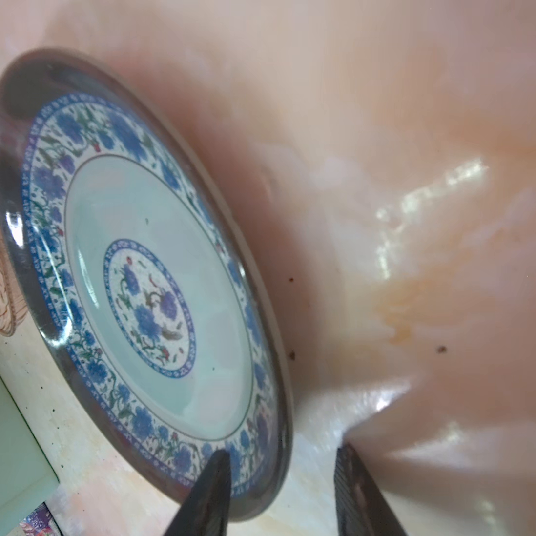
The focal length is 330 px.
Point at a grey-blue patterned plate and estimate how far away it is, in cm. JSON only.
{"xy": [138, 277], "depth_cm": 12.1}
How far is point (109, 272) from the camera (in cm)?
13.2
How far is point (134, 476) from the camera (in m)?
0.22
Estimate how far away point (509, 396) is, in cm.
6.3
